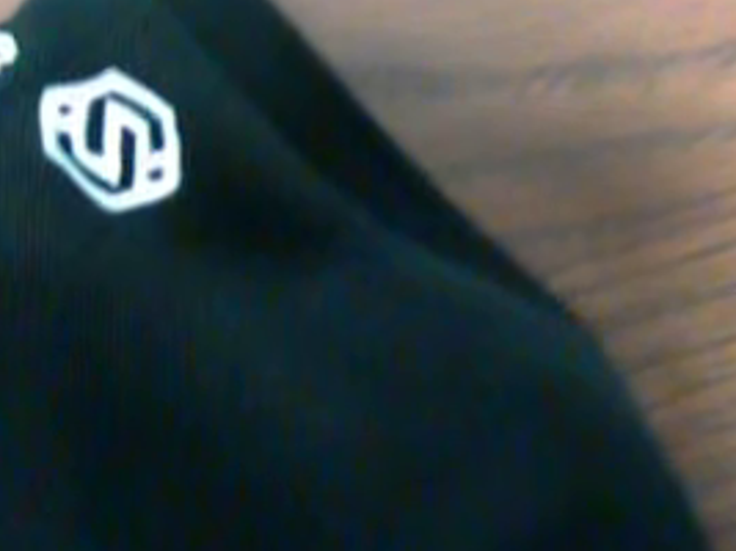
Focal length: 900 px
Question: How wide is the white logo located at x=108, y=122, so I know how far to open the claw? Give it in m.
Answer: Around 0.02 m

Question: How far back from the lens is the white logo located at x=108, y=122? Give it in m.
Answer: Around 0.13 m

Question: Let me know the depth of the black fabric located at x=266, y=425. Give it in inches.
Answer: Around 5 in

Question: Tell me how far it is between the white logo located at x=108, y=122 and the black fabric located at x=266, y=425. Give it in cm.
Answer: Around 5 cm

